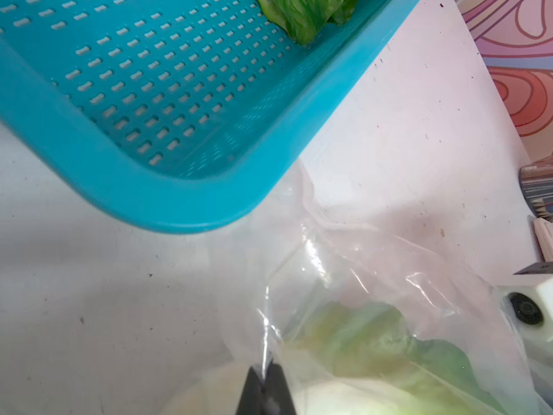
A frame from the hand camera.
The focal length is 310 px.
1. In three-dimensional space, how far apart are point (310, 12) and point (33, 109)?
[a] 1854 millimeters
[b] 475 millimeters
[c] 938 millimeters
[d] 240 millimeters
d
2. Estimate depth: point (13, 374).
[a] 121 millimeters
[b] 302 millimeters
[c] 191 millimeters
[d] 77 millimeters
a
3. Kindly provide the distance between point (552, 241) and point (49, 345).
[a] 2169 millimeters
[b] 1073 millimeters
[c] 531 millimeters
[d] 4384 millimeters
c
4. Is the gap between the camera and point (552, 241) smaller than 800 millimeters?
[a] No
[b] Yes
b
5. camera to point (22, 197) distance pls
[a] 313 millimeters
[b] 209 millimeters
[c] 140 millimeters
c
